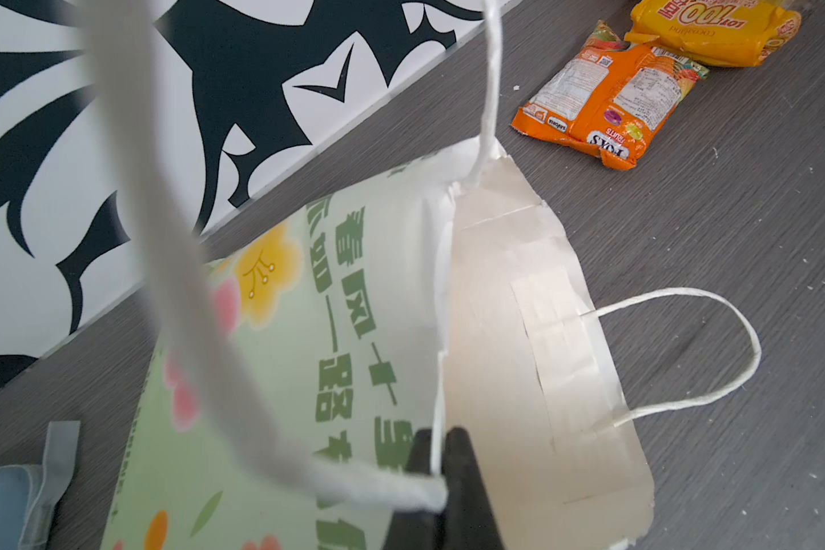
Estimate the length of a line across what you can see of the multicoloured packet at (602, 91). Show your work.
True size ≈ 11.2 cm
Endpoints: (567, 64), (655, 133)
Size in pixels = √((655 - 567)² + (133 - 64)²) = 112 px
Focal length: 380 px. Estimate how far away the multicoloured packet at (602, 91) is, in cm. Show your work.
Depth = focal length × true size / size in pixels = 380 × 11.2 / 112 = 38.0 cm
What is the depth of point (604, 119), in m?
0.364
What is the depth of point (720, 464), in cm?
25.5
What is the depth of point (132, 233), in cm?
41.9
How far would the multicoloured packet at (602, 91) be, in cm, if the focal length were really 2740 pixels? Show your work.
Depth = focal length × true size / size in pixels = 2740 × 11.2 / 112 = 274.0 cm
